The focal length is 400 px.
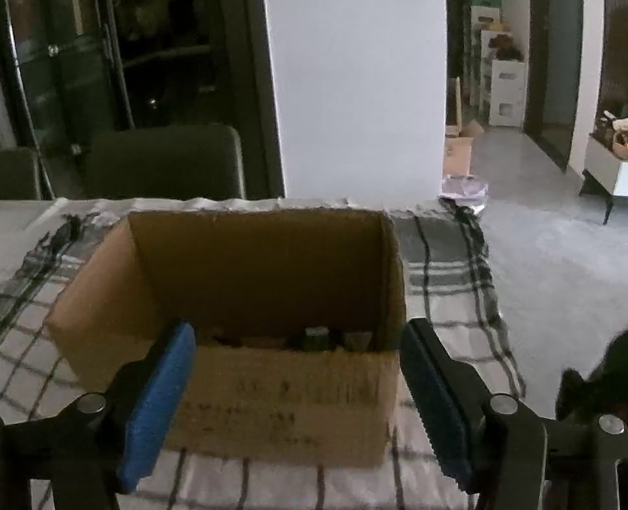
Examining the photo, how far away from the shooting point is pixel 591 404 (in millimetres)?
322

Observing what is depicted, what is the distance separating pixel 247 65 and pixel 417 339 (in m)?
1.46

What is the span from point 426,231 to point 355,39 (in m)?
0.89

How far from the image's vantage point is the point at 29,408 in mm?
317

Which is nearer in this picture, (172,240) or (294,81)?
(172,240)

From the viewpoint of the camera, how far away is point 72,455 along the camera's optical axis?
6.3 centimetres

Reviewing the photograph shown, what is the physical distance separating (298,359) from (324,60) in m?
1.21

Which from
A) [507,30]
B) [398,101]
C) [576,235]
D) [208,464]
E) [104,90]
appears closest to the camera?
[208,464]

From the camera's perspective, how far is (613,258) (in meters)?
1.53

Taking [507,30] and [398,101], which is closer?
[398,101]

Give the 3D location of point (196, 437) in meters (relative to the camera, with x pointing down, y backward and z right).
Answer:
(0.141, -0.273, -0.087)

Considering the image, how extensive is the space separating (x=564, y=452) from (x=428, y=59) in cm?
131.8

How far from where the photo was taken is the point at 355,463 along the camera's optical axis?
273mm

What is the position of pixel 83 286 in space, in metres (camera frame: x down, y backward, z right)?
(0.027, -0.264, -0.171)

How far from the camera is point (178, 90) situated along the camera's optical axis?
148.7cm

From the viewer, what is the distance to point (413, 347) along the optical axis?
0.11 m

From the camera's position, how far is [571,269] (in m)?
1.51

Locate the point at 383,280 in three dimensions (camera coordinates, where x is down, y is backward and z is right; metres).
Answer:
(0.021, -0.320, 0.056)

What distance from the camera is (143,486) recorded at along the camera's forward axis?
0.27m

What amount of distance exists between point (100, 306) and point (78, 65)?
1650 mm

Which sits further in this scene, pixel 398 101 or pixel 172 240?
pixel 398 101

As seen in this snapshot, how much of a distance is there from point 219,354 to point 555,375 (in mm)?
1306

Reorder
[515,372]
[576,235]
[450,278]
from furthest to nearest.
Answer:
[576,235] → [450,278] → [515,372]
